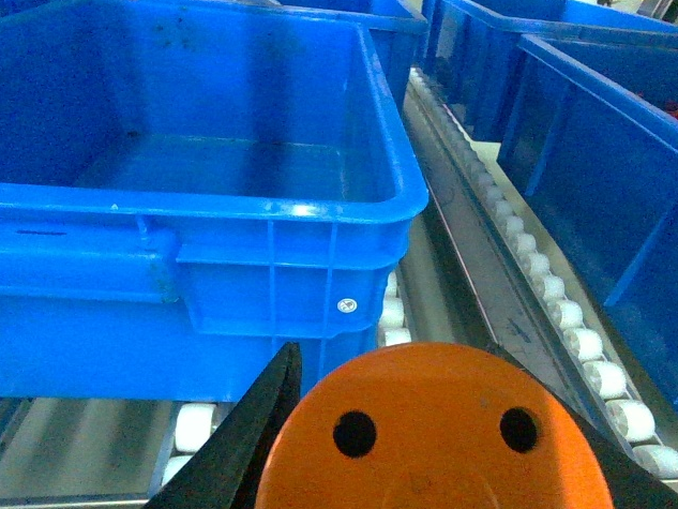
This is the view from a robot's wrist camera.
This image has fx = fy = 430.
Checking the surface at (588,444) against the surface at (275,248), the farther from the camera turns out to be the surface at (275,248).
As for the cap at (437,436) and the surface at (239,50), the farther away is the surface at (239,50).
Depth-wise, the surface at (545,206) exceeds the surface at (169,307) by 11.6 inches.
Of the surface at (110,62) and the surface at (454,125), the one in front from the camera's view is the surface at (110,62).
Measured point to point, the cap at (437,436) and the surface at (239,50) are 21.2 inches apart.
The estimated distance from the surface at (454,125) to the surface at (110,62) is 20.0 inches.
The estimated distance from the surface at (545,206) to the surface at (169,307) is 17.4 inches.
